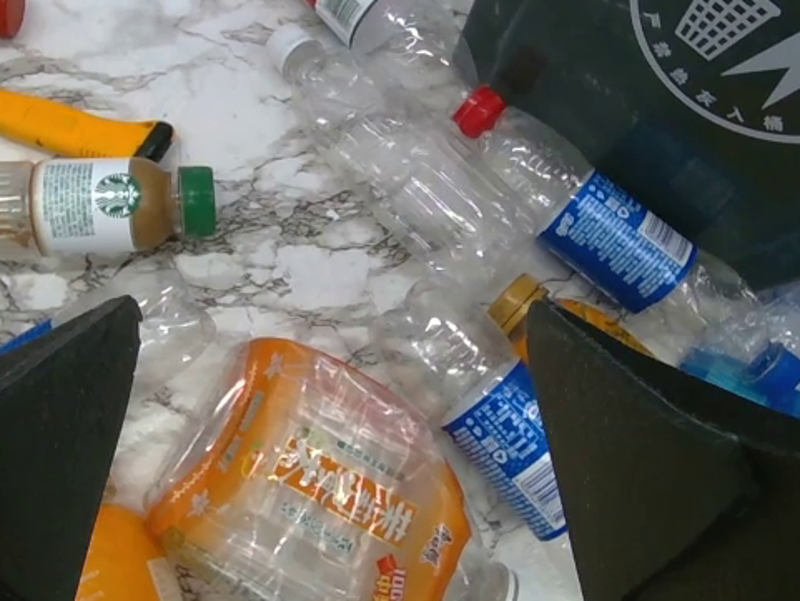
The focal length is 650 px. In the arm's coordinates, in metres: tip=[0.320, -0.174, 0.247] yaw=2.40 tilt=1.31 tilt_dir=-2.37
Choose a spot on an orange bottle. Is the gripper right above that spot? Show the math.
Orange bottle: at (128, 586)
Where the gripper would land: (271, 429)
Error right in the picture ~ -0.057 m
Error up in the picture ~ -0.066 m
Picture right, in the arm's axes = (cos(yaw), sin(yaw)) = (cos(2.40), sin(2.40)) = (-0.737, 0.675)
Picture up, in the arm's axes = (-sin(yaw), cos(yaw)) = (-0.675, -0.737)
Move = error right * picture right + error up * picture up = -0.057 * (-0.737, 0.675) + (-0.066) * (-0.675, -0.737) = (0.087, 0.010) m
Target = tip + move = (0.320, -0.174) + (0.087, 0.010) = (0.407, -0.164) m
Distance to move = sqrt(0.087**2 + 0.010**2) = 0.088 m
Lined up (within 0.02 m)? 0.088 >= 0.02, so no
